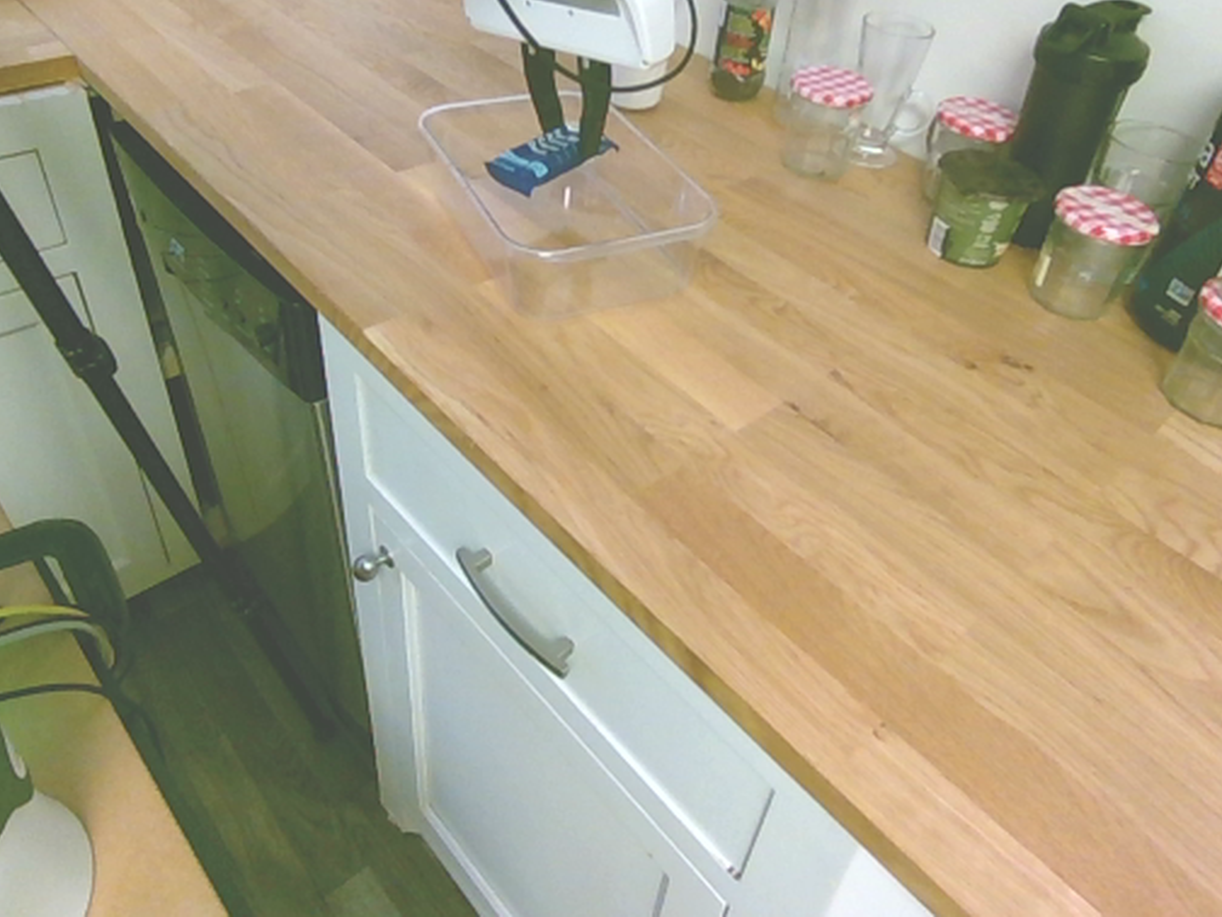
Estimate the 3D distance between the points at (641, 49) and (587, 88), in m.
0.079
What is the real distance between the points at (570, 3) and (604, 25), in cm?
3.5
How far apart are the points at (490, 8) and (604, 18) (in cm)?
12.3
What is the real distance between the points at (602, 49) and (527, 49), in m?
0.091
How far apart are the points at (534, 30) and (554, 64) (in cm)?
4.0
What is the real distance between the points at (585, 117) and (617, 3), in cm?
11.3
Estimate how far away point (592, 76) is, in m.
0.778
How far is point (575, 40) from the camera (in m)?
0.759
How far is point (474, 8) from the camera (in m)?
0.810
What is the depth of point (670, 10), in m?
0.727
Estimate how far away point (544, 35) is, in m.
0.777
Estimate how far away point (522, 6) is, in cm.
77.5
